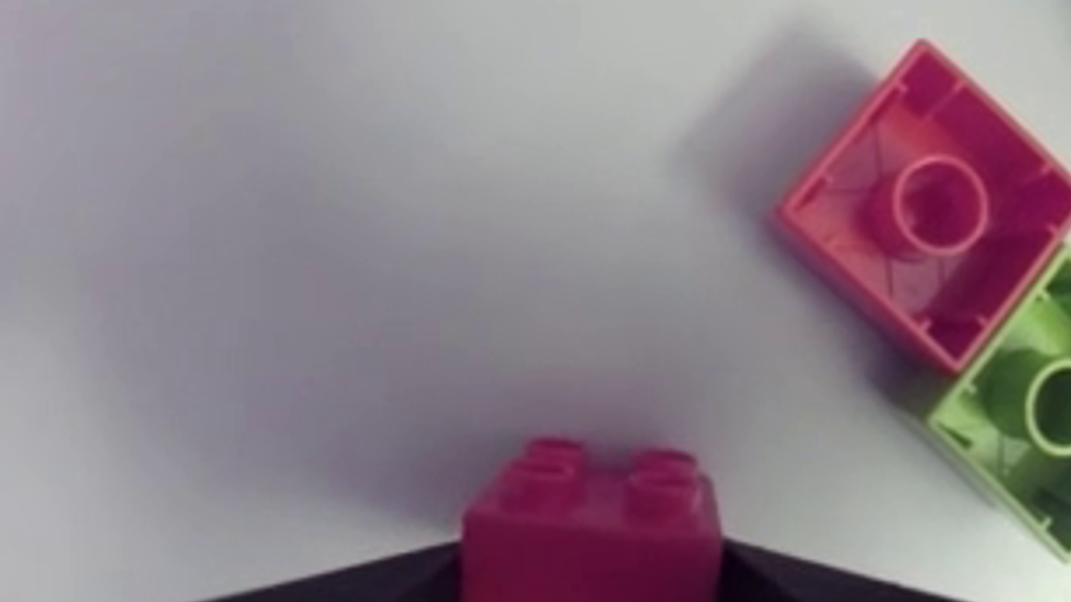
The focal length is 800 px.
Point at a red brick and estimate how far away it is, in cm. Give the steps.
Position in the image: (593, 554)
Opposite edges: (460, 542), (717, 568)
Apparent size = √((717 − 460)² + (568 − 542)²) = 258 px
Physical size ≈ 4.0 cm
Distance from the camera = focal length × physical size ÷ apparent size = 800 × 4.0 ÷ 258 = 12.4 cm
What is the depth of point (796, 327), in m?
0.118
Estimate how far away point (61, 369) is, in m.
0.136
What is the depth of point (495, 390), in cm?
12.4
